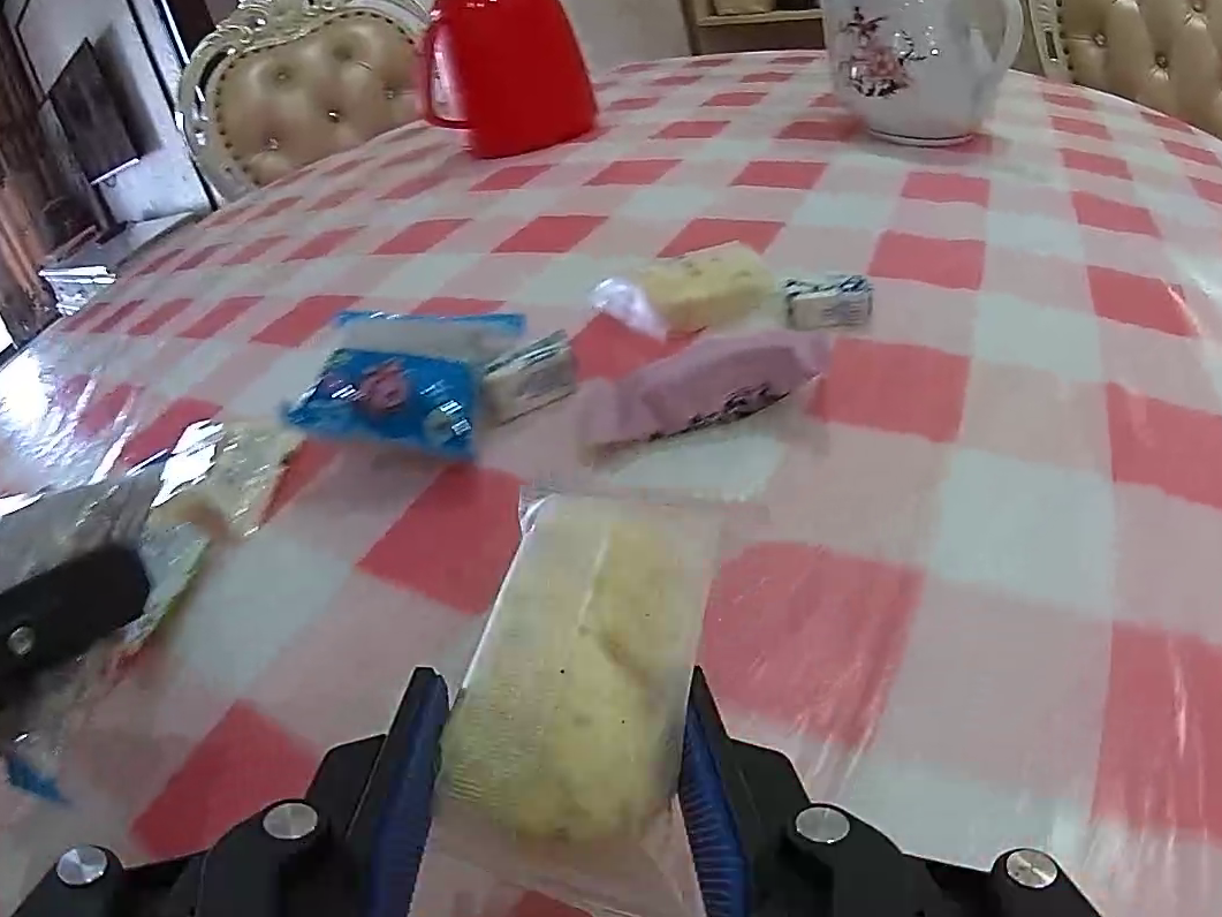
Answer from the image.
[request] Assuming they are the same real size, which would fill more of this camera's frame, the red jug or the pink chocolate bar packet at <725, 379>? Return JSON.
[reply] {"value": "the pink chocolate bar packet"}
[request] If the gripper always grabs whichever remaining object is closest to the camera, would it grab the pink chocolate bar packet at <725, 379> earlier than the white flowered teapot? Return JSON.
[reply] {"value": "yes"}
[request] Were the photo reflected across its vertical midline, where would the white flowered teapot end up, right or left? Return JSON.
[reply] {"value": "left"}
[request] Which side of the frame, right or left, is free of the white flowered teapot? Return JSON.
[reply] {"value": "left"}
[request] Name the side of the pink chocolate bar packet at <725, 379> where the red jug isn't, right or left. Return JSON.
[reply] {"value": "right"}
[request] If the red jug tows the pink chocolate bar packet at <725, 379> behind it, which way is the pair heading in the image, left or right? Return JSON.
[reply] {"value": "left"}
